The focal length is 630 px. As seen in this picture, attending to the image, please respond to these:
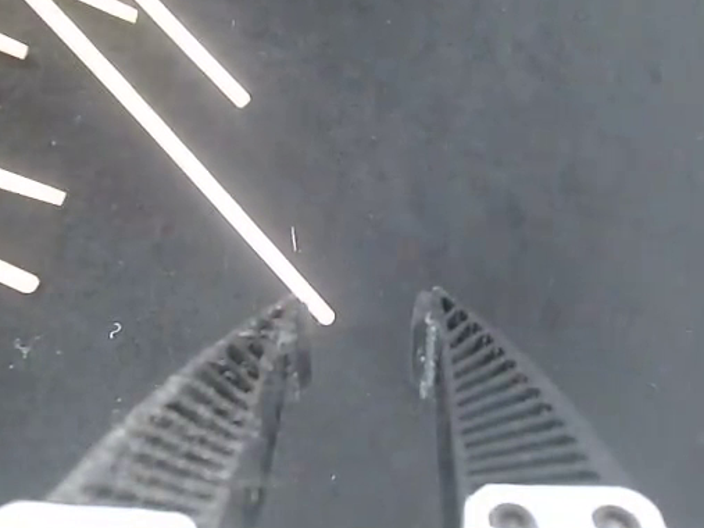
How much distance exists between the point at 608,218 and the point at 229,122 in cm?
15.8

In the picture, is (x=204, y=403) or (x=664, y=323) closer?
(x=204, y=403)

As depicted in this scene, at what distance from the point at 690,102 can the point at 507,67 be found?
92 millimetres

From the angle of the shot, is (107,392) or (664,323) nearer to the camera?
(107,392)

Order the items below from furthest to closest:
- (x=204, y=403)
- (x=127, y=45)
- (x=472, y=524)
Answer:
1. (x=127, y=45)
2. (x=204, y=403)
3. (x=472, y=524)

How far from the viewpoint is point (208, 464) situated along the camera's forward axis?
0.305ft

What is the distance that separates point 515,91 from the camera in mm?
247

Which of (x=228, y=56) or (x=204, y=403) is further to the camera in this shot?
(x=228, y=56)

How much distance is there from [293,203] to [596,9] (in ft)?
0.505

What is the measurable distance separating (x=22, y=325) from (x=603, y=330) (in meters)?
0.214

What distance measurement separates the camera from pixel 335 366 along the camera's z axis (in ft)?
0.746

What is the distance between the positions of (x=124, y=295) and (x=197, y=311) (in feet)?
0.078

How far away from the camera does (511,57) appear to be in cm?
24.6

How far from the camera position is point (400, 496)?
235mm

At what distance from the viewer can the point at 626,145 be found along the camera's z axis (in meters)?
0.263

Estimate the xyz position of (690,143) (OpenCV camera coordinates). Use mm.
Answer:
(149, -53, 273)

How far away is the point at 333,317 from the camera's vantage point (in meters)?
0.227

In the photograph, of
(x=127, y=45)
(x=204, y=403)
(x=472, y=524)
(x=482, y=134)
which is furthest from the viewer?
(x=482, y=134)

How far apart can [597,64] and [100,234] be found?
204 mm

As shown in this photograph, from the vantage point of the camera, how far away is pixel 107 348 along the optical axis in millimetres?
206

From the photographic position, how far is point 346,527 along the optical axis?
22.9cm

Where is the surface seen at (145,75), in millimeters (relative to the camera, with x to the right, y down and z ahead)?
(-68, -62, 208)

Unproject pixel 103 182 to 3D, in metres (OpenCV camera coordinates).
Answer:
(-0.080, -0.026, 0.205)
